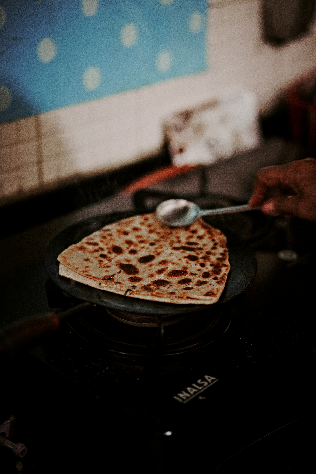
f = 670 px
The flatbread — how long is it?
8.6 inches
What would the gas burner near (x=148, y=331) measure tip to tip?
7.3 inches
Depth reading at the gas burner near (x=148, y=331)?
31.7 inches
